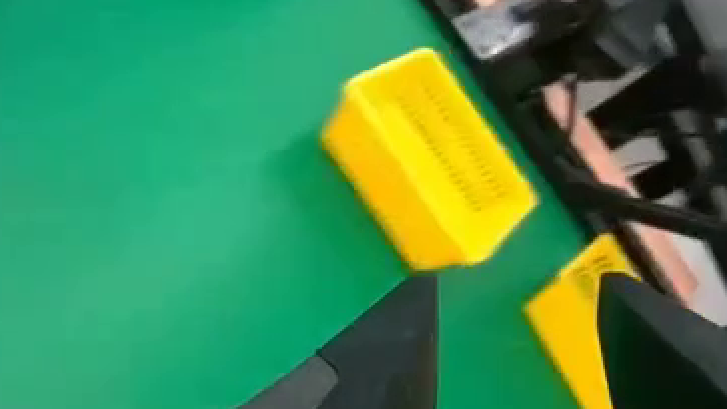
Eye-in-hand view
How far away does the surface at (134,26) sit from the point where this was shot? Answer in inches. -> 17.3 inches
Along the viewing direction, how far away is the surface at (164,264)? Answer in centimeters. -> 38.3 centimeters
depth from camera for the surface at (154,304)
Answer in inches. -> 14.6 inches
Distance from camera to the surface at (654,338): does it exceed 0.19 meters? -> No
